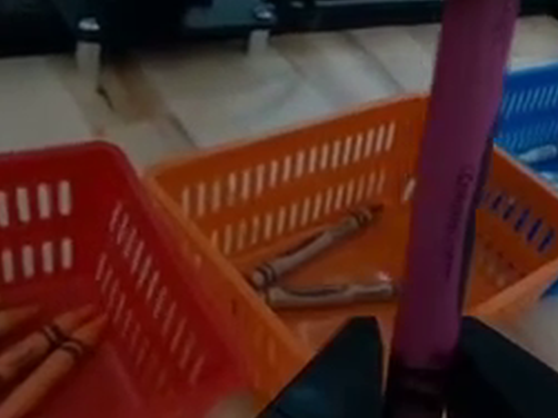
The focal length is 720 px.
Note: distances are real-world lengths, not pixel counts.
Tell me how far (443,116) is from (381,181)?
0.264 metres

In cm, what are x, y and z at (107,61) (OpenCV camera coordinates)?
(-9.4, -8.2, 41.2)

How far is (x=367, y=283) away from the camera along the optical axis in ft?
0.994

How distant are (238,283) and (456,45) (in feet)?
0.508

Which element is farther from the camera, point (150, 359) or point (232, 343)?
point (150, 359)

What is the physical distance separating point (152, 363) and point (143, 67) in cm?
21.7

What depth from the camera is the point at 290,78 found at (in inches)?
17.30

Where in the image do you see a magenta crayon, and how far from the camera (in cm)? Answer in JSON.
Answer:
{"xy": [450, 152], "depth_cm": 8.3}

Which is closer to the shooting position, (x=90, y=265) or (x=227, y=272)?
(x=227, y=272)

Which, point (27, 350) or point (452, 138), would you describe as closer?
point (452, 138)

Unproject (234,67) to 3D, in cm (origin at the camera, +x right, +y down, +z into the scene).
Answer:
(-2.5, -8.4, 43.5)

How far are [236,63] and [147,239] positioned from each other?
22.1 cm

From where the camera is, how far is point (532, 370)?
8.2 centimetres

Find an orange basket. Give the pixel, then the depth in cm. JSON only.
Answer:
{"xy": [356, 196], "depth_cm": 33.9}

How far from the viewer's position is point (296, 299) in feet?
0.952

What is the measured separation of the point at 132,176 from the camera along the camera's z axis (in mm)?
254

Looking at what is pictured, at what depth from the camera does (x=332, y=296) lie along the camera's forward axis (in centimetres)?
29.5

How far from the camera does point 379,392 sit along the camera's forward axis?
0.082m

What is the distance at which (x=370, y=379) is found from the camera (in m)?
0.081
